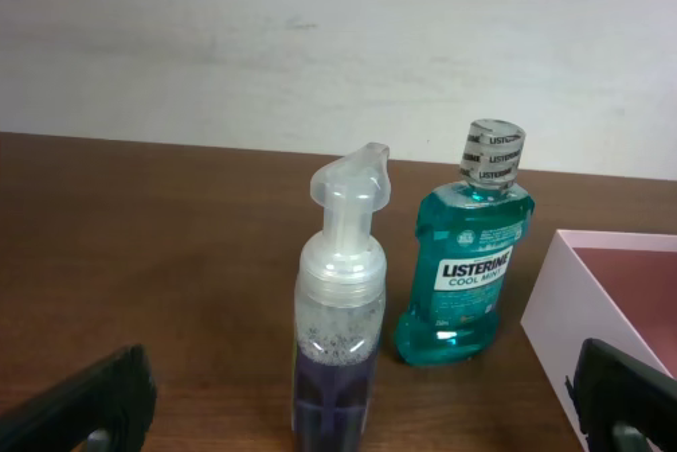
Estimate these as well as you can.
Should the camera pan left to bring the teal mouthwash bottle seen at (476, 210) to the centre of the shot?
no
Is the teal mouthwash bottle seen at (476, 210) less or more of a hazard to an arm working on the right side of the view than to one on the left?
more
